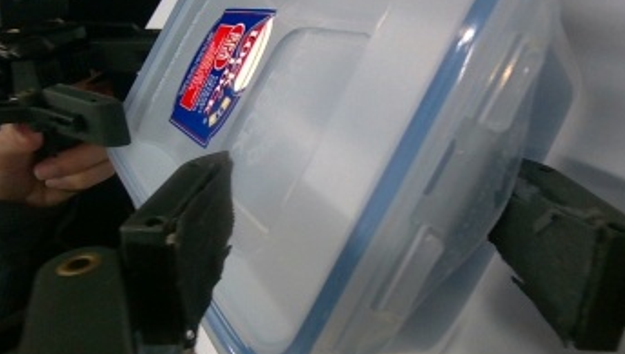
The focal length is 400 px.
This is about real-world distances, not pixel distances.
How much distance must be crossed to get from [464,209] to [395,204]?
1.4 cm

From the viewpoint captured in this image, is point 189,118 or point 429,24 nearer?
point 429,24

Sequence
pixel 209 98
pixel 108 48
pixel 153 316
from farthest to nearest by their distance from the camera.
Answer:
1. pixel 108 48
2. pixel 209 98
3. pixel 153 316

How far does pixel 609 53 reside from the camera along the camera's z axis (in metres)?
0.12

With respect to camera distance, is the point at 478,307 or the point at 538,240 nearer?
the point at 538,240

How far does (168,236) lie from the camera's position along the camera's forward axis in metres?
0.07

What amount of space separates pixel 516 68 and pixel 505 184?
26 millimetres

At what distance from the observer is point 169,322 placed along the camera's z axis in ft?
0.23

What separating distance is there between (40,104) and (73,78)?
5.1 centimetres

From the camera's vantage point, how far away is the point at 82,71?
24.4 cm

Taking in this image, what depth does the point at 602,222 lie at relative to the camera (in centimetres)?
6.4

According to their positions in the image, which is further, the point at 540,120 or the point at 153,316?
the point at 540,120

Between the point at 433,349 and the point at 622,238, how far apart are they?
88 mm

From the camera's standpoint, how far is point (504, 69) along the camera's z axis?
85 mm

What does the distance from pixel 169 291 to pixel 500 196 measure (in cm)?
6.9

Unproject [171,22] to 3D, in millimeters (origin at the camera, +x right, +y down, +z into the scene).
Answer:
(-71, -78, 198)

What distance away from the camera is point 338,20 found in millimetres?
113

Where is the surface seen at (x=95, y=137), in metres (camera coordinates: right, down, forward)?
(-0.100, -0.019, 0.183)

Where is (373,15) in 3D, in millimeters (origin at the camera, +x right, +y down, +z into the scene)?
(16, -43, 103)

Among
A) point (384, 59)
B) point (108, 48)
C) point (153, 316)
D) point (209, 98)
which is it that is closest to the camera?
point (153, 316)

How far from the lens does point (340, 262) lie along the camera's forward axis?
0.282 feet

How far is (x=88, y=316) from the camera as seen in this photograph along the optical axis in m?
0.06

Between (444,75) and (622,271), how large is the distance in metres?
0.05
